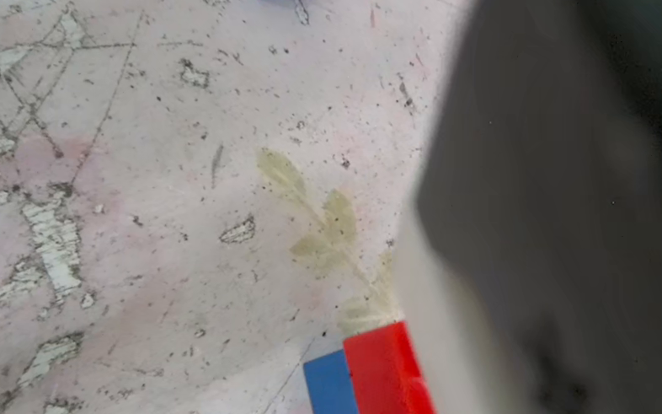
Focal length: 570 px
Depth of the surface at column 356, row 197 from the viewer, in cm? Answer: 24.6
Nearer to camera: the surface at column 25, row 281, or the surface at column 440, row 11? Answer: surface at column 25, row 281
the surface at column 118, row 284 further than 8.1 cm from cam
Reply YES or NO. Answer: YES
please estimate depth for the surface at column 237, row 354
Use cm. Answer: 20.5
Identify the one closer to the camera: the surface at column 243, row 303 or the surface at column 310, row 4. Answer: surface at column 243, row 303
